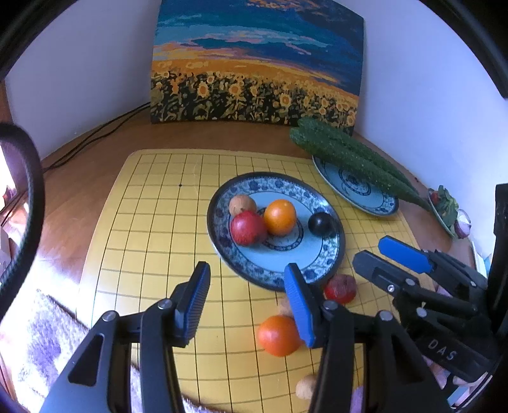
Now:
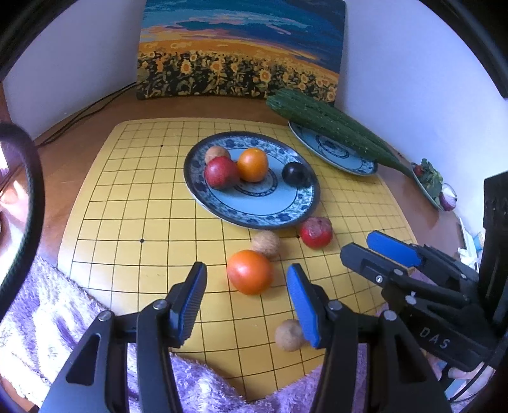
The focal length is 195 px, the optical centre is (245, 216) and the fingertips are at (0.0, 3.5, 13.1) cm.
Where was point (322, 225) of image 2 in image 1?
[347, 285]
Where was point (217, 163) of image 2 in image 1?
[243, 220]
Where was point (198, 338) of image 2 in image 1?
[225, 392]
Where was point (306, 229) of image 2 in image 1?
[332, 290]
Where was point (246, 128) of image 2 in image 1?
[270, 166]
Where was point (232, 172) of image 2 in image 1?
[260, 229]
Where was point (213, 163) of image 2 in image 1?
[240, 218]
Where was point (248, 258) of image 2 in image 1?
[275, 322]
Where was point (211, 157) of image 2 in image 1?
[236, 209]
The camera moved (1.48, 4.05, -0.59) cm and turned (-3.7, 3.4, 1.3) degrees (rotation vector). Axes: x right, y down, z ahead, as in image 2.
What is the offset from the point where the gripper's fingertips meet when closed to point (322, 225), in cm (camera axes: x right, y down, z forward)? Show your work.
Match in image 1: (347, 285)
Lens distortion: too large to triangulate
Depth by eye ≈ 15.9 cm
Right of the camera ≈ 6.6 cm
Down from the camera ≈ 0.8 cm
From the fingertips = (right, down, depth) − fingertips = (6.6, 0.8, 15.9) − (0.0, 3.5, 13.1) = (6.6, -2.7, 2.8) cm
Is that point where the fingertips would close? no
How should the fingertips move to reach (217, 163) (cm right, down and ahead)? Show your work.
Match in image 1: (243, 220)
Lens distortion: small
With the camera's turn undone = (243, 220) rotated by (3.7, -3.4, -1.3) degrees = (231, 208)
Shift in y = 208 − 163 = 45 px
Pixels from centre = 208 − 216 = -8 px
Depth = (focal length × move down − pixels from centre × move ahead) / shift = (195 × 4.05 − (-8) × (-0.59)) / 45 = (789.75 − 4.72) / 45 = 785.03 / 45 = 17.4 cm
Right of the camera ≈ -2.7 cm
Down from the camera ≈ -4.8 cm
From the fingertips = (right, down, depth) − fingertips = (-2.7, -4.8, 17.4) − (0.0, 3.5, 13.1) = (-2.7, -8.3, 4.3) cm
Is that point where the fingertips would close? no
